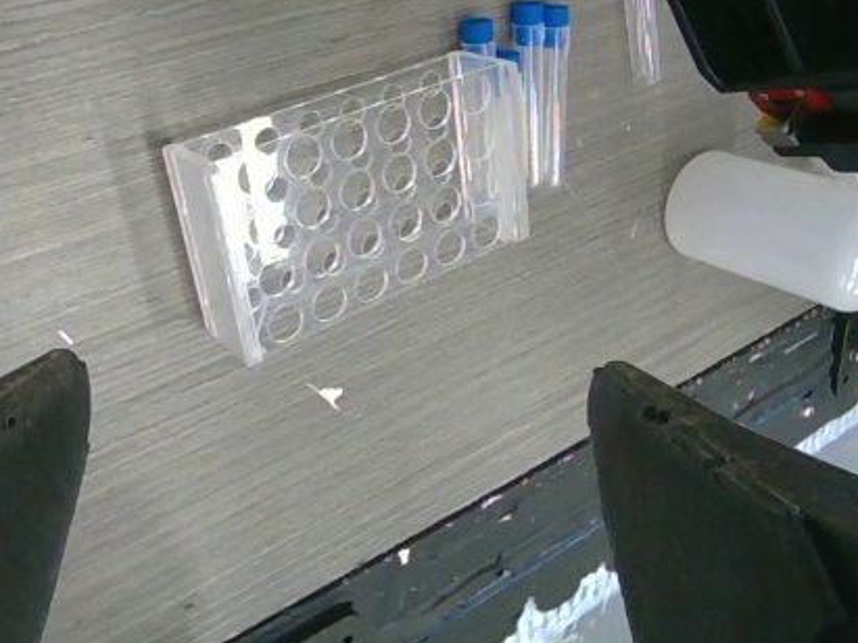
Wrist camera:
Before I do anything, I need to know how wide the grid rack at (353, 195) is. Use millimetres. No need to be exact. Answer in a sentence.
To grasp the grid rack at (353, 195), the gripper must open about 79 millimetres.
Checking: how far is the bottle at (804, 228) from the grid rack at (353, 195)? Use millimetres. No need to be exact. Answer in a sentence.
The distance of the bottle at (804, 228) from the grid rack at (353, 195) is about 218 millimetres.
